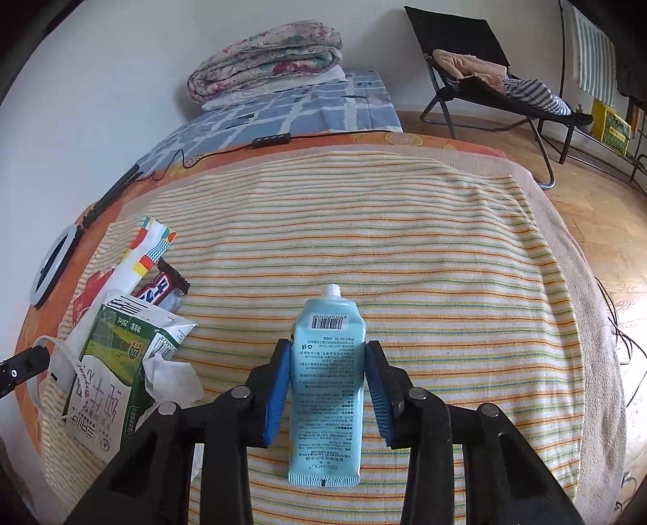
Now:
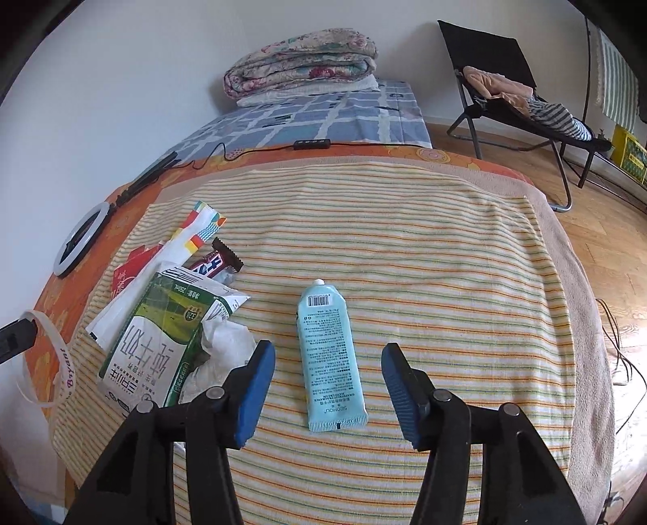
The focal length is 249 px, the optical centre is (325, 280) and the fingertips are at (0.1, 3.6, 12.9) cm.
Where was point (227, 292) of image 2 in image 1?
[170, 322]
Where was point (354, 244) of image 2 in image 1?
[311, 250]
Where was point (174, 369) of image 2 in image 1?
[123, 413]
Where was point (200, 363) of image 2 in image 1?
[147, 406]
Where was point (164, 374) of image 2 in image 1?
[116, 418]
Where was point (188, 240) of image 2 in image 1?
[137, 262]
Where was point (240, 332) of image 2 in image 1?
[180, 370]
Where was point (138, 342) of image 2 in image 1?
[91, 383]
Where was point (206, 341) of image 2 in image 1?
[148, 383]
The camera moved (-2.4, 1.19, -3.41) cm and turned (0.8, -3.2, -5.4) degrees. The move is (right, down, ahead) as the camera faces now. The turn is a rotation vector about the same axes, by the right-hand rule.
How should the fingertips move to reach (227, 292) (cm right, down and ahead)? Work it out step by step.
In image 1: (170, 322)
Lens distortion: too large to triangulate
Depth ≈ 18.7 cm
Right of the camera ≈ -7.8 cm
Down from the camera ≈ 1.0 cm
From the fingertips = (right, down, depth) - fingertips = (-7.8, 1.0, 18.7) - (0.1, 3.6, 12.9) = (-7.9, -2.6, 5.8) cm
Between the fingers? no
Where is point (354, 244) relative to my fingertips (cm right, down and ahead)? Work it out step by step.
In image 1: (311, 250)
Lens distortion: small
Without the rotation = (311, 250) rotated by (-0.8, 3.2, 5.4) degrees = (328, 253)
Disparity in x = 328 - 354 = -26 px
Pixels from centre = 328 - 325 = 3 px
Depth = (focal length × move right - pixels from centre × move ahead) / disparity = (249 × (-2.4) - 3 × (-3.41)) / (-26) = (-597.6 - (-10.23)) / (-26) = -587.37 / (-26) = 22.6 cm
Right of the camera = (x - centre x) × depth / focal length = (354 - 325) × 22.6 / 249 = 2.6 cm
Down from the camera = (y - centre y) × depth / focal length = (244 - 280) × 22.6 / 249 = -3.3 cm
From the fingertips = (right, down, depth) - fingertips = (2.6, -3.3, 22.6) - (0.1, 3.6, 12.9) = (2.5, -6.9, 9.7) cm
Between the fingers? no
